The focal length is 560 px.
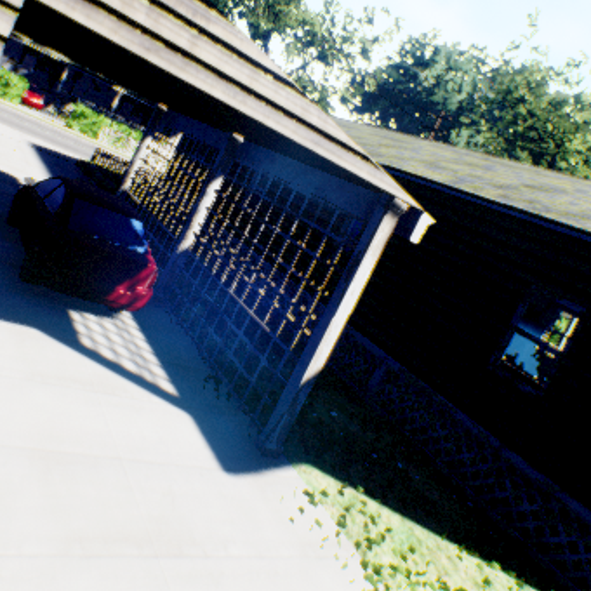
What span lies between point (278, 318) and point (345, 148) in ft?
29.3

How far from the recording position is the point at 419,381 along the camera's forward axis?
10693 millimetres

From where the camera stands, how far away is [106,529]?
16.0ft

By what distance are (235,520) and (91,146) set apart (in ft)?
106

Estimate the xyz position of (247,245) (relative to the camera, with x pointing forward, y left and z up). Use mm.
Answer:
(16529, 1475, 1564)

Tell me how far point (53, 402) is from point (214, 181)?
19.0 feet

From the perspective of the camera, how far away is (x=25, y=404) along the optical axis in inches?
231

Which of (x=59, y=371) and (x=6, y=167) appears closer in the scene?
(x=59, y=371)

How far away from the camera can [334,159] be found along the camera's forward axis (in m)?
5.95

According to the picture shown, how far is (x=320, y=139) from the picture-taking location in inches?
227

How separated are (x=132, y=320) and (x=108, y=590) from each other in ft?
18.7

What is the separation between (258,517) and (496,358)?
5413 millimetres

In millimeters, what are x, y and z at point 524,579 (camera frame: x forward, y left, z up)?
(7903, -2923, -3606)

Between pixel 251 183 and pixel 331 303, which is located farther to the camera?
pixel 251 183

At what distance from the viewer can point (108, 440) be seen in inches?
238

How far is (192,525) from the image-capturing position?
18.0 ft

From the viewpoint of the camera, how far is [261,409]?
870 centimetres

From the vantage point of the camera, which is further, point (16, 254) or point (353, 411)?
point (353, 411)

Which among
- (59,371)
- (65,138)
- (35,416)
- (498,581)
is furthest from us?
(65,138)

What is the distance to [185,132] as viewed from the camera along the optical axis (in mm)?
12680

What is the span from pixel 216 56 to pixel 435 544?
647 cm

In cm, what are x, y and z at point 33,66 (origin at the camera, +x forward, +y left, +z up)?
(4878, 2471, 2162)

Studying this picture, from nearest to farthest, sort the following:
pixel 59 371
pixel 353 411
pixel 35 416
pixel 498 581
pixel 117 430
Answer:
pixel 35 416
pixel 117 430
pixel 59 371
pixel 498 581
pixel 353 411
